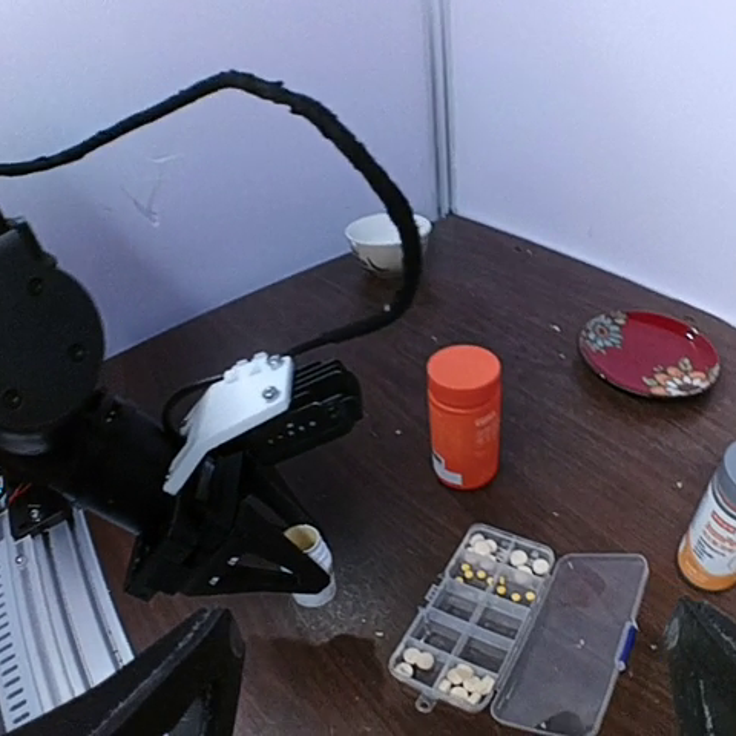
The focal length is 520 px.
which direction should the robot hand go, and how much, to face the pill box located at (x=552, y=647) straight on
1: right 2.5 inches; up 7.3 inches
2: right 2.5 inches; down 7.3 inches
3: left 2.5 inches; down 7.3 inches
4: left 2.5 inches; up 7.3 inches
2: right 2.5 inches; down 7.3 inches
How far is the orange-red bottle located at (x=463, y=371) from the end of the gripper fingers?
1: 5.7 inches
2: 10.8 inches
2: 10.8 inches
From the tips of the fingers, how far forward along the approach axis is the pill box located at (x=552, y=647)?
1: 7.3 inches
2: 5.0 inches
2: 5.0 inches
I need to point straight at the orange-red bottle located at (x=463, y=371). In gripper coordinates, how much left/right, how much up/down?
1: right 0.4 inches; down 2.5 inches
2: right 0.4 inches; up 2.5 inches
1: right 0.4 inches; down 2.5 inches
